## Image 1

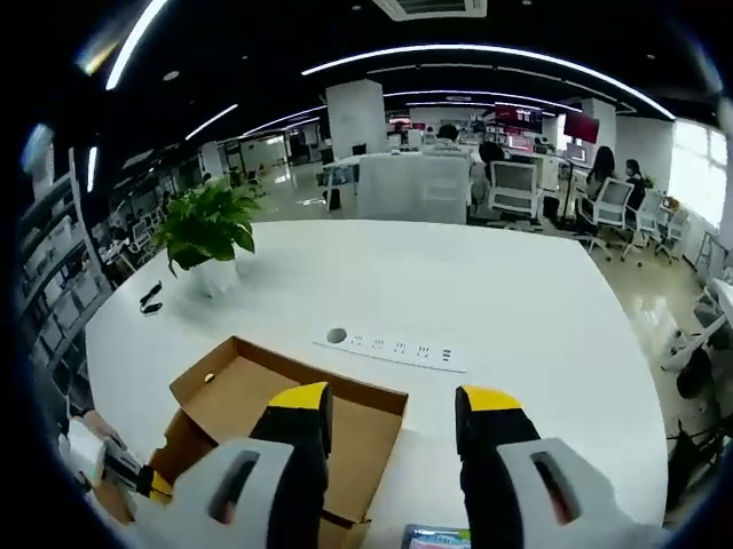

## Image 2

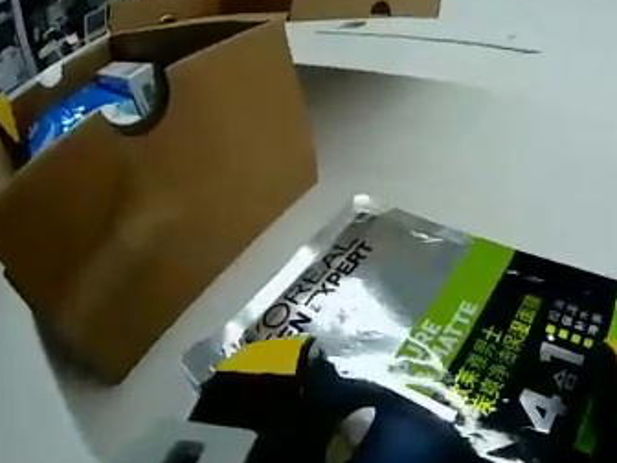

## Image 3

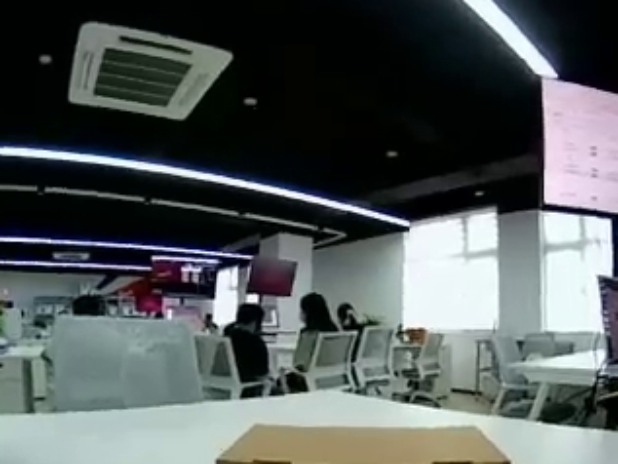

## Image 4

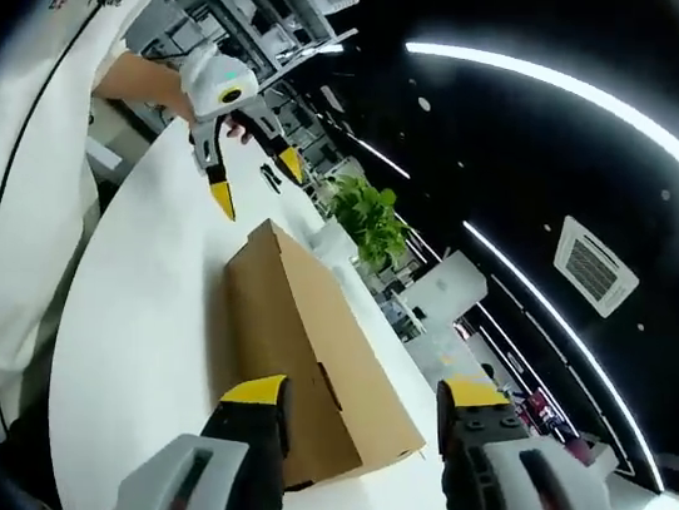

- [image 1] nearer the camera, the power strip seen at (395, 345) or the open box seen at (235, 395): open box
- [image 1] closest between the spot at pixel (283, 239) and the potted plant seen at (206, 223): potted plant seen at (206, 223)
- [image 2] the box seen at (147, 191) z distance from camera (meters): 0.139
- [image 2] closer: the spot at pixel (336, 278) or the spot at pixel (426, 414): spot at pixel (426, 414)
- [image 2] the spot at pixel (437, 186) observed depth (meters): 0.186
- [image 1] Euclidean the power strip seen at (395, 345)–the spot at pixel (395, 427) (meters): 0.186
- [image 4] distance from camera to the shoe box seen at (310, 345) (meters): 0.194
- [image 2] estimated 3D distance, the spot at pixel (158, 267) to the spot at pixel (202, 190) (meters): 0.037
